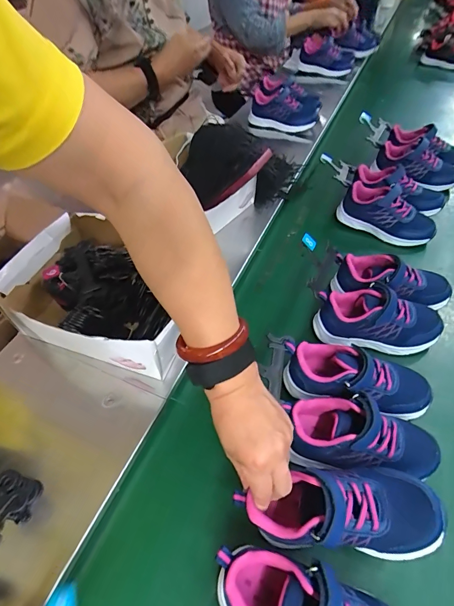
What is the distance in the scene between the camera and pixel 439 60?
1086 millimetres

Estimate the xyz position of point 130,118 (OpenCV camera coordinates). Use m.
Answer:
(-0.069, -0.132, 0.257)

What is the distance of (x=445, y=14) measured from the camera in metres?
1.315

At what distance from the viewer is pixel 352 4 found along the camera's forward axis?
3.748 feet

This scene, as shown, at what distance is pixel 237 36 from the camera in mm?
1213

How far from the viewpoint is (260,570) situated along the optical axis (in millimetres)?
336

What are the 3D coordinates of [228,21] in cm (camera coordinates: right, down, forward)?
(0.4, -95.5, 122.3)

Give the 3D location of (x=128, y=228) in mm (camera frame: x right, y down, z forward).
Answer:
(-79, -59, 288)

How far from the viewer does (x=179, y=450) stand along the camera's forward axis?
0.445 metres

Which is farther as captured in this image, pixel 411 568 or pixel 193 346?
pixel 411 568

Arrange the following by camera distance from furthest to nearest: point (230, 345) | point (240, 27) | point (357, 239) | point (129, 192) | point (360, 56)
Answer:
point (240, 27)
point (360, 56)
point (357, 239)
point (230, 345)
point (129, 192)

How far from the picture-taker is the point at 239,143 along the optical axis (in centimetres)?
63.6

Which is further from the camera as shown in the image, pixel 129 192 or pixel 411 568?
pixel 411 568

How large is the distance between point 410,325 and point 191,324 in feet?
1.061

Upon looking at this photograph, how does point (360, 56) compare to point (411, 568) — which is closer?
point (411, 568)

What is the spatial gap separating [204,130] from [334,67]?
0.597m

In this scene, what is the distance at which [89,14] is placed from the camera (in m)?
0.725

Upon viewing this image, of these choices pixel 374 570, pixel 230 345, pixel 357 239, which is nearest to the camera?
pixel 230 345

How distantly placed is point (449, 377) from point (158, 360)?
15.29 inches

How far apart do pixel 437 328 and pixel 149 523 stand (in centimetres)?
44.2

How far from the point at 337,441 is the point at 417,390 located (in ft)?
0.426

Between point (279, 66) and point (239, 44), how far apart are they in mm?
157

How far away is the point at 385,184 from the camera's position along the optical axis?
0.656 m
